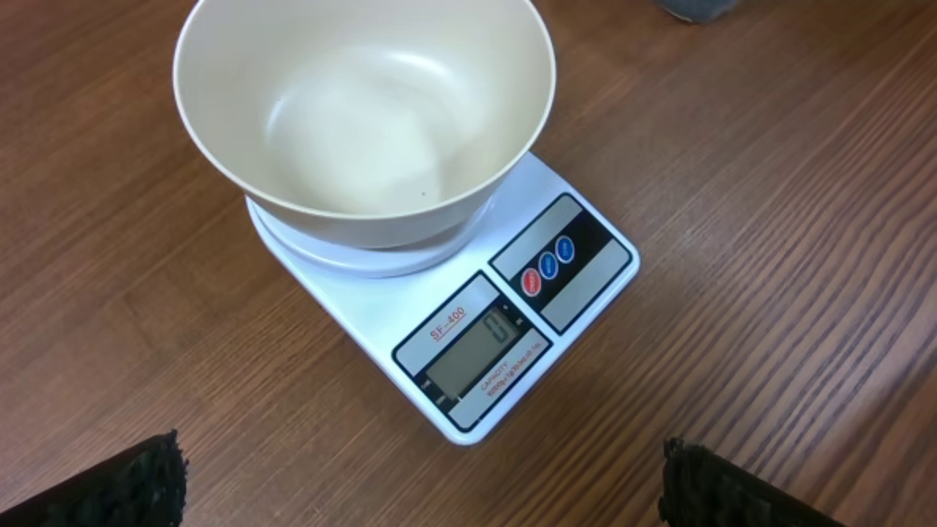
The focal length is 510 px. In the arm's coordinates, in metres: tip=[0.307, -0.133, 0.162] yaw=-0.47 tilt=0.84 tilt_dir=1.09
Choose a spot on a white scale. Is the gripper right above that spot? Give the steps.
White scale: at (466, 308)
Where the gripper would land: (425, 483)
Error right in the picture ≈ 0.020 m
Error up in the picture ≈ 0.086 m
Picture right, in the arm's axes = (cos(yaw), sin(yaw)) = (cos(-0.47), sin(-0.47)) = (0.892, -0.453)
Picture up, in the arm's axes = (-sin(yaw), cos(yaw)) = (0.453, 0.892)
Move = error right × picture right + error up × picture up = 0.020 × (0.892, -0.453) + 0.086 × (0.453, 0.892) = (0.057, 0.068) m
Goal = tip + move = (0.307, -0.133) + (0.057, 0.068) = (0.364, -0.065) m
Distance to move = √(0.057² + 0.068²) = 0.089 m
Lined up (within 0.02 m)? 0.089 ≥ 0.02, so no
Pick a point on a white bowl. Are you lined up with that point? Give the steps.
White bowl: at (363, 104)
Where the gripper would land: (425, 483)
Error right in the picture ≈ -0.038 m
Error up in the picture ≈ 0.199 m
Picture right, in the arm's axes = (cos(yaw), sin(yaw)) = (cos(-0.47), sin(-0.47)) = (0.892, -0.453)
Picture up, in the arm's axes = (-sin(yaw), cos(yaw)) = (0.453, 0.892)
Move = error right × picture right + error up × picture up = -0.038 × (0.892, -0.453) + 0.199 × (0.453, 0.892) = (0.056, 0.195) m
Goal = tip + move = (0.307, -0.133) + (0.056, 0.195) = (0.363, 0.062) m
Distance to move = √(0.056² + 0.195²) = 0.203 m
Lined up (within 0.02 m)? 0.203 ≥ 0.02, so no
